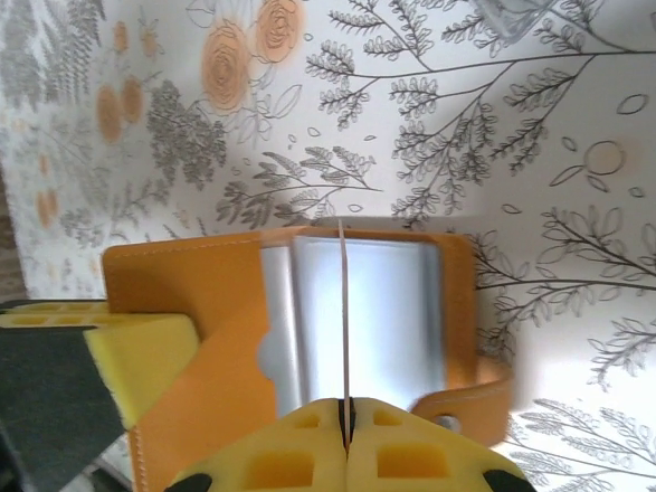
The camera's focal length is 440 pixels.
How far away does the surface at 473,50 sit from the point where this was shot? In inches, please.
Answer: about 5.1 inches
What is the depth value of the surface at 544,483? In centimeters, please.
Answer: about 13.5 centimeters
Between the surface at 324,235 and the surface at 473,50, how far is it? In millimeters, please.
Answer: about 80 millimeters
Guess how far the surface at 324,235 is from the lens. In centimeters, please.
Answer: about 16.9 centimeters
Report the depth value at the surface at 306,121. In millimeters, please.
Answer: about 183 millimeters
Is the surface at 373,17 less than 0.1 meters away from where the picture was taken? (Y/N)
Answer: N
